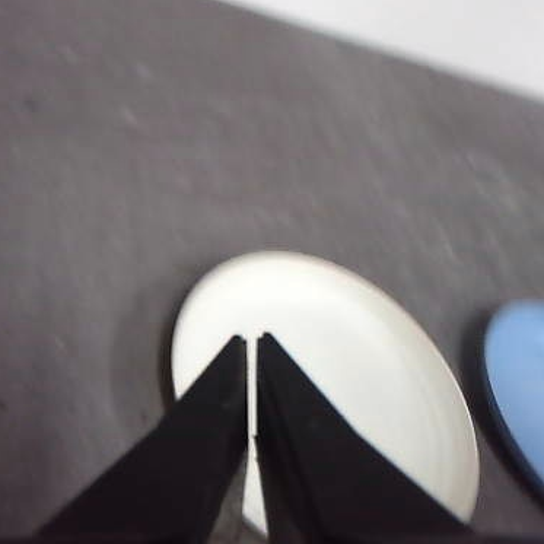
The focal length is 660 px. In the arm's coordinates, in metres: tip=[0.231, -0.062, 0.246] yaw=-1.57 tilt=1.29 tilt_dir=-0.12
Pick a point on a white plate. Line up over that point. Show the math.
White plate: pixel (356, 343)
Where the gripper would land: below the picture
Offset right in the picture ≈ 0.167 m
Offset up in the picture ≈ 0.219 m
Picture right, in the arm's axes = (cos(yaw), sin(yaw)) = (cos(-1.57), sin(-1.57)) = (0.001, -1.000)
Picture up, in the arm's axes = (-sin(yaw), cos(yaw)) = (1.000, 0.001)
Move = offset right × picture right + offset up × picture up = 0.167 × (0.001, -1.000) + 0.219 × (1.000, 0.001) = (0.219, -0.167) m
Target = tip + move = (0.231, -0.062) + (0.219, -0.167) = (0.450, -0.229) m
Length of the move = √(0.219² + (-0.167)²) = 0.275 m
Lined up already (within 0.02 m)? 0.275 ≥ 0.02, so no
